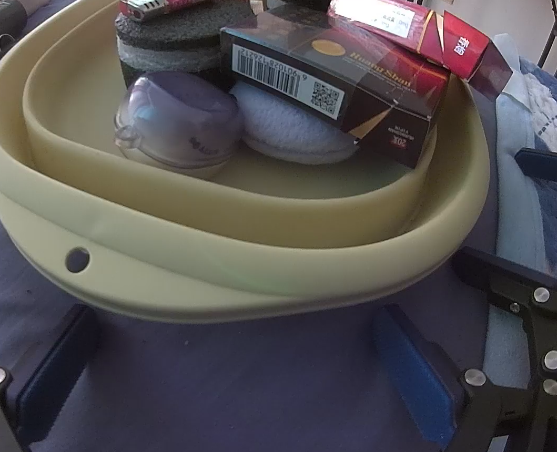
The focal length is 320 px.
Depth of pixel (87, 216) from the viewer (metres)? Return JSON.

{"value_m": 0.068}

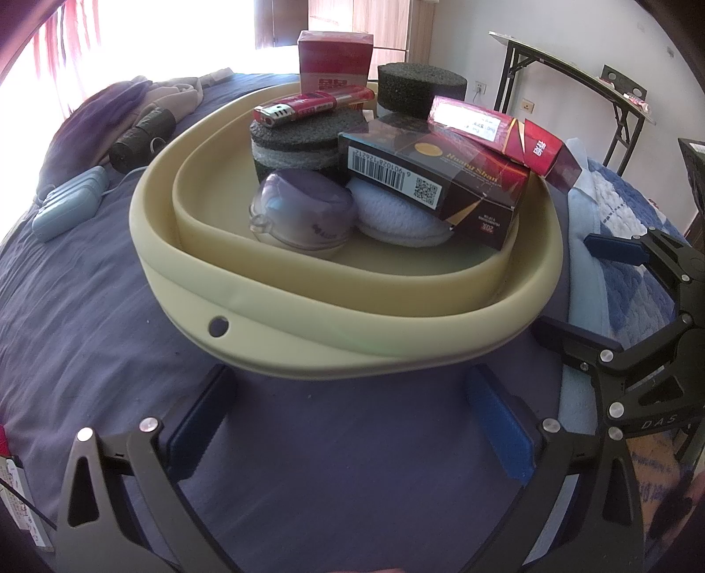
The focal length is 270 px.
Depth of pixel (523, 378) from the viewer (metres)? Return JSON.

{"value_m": 0.118}

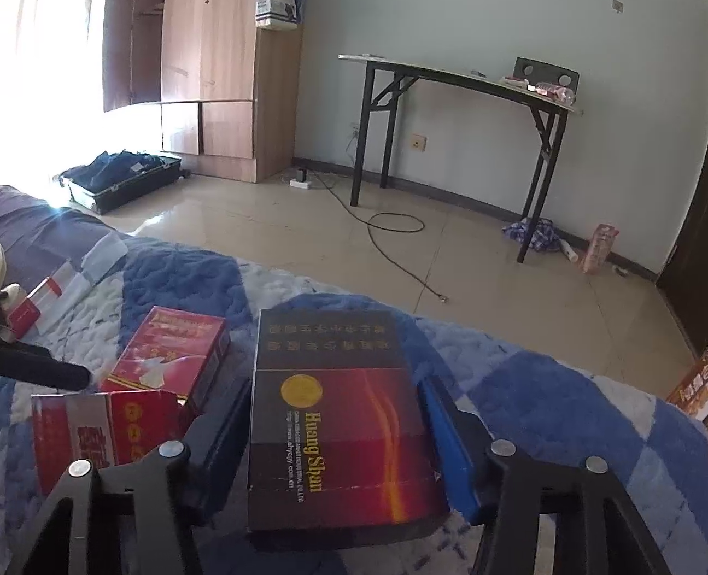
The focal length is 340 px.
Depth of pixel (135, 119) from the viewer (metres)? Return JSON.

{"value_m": 1.746}

